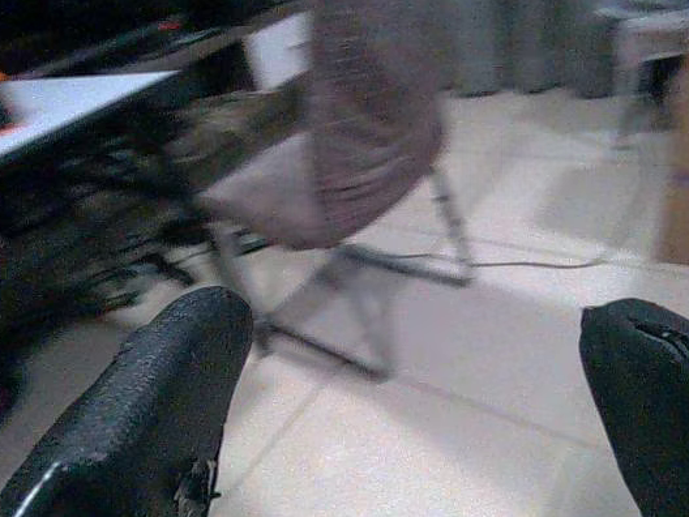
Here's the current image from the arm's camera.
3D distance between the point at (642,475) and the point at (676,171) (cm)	123.2
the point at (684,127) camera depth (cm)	103.6
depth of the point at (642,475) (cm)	7.9
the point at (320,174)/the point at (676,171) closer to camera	point at (320,174)
